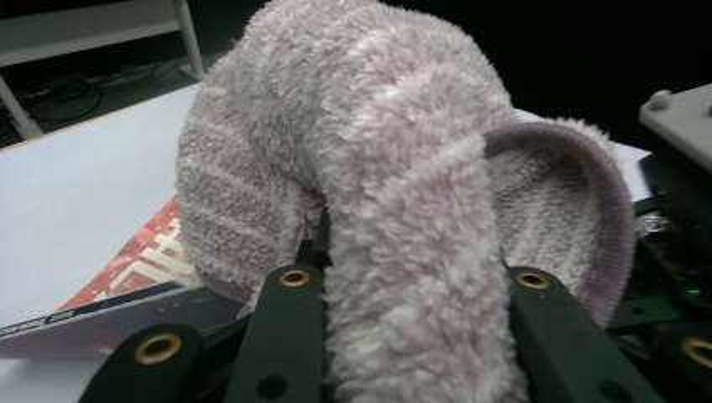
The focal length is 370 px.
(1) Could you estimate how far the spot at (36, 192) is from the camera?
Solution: roughly 29.0 centimeters
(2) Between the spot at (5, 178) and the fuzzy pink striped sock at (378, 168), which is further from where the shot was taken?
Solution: the spot at (5, 178)
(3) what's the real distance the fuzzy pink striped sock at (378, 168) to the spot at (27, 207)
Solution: roughly 33.0 centimeters
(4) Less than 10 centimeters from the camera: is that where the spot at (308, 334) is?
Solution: yes
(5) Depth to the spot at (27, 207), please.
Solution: roughly 27.7 centimeters
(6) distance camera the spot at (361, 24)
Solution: roughly 8.7 centimeters
